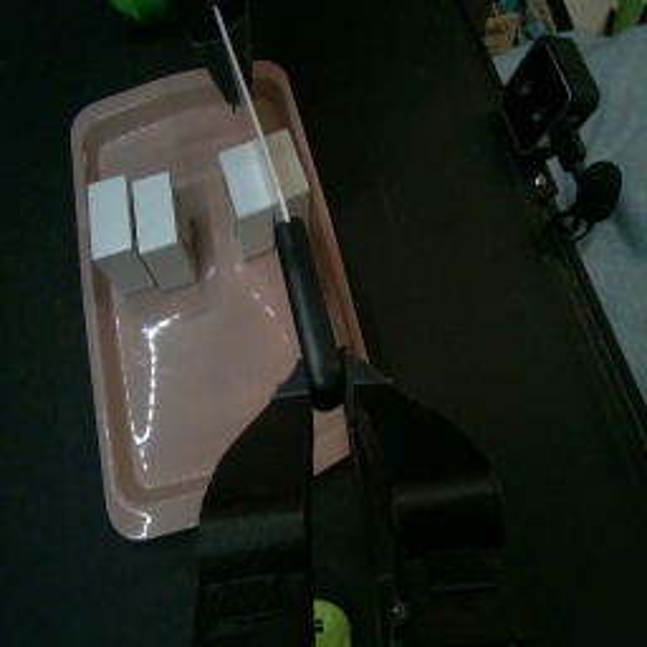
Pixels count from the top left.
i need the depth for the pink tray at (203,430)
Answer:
22.2 cm
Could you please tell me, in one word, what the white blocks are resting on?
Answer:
Tray
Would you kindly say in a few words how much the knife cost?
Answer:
Sorry, I can't tell.
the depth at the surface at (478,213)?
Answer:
26.9 cm
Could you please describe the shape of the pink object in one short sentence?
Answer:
It is a rectangle with rounded corners.
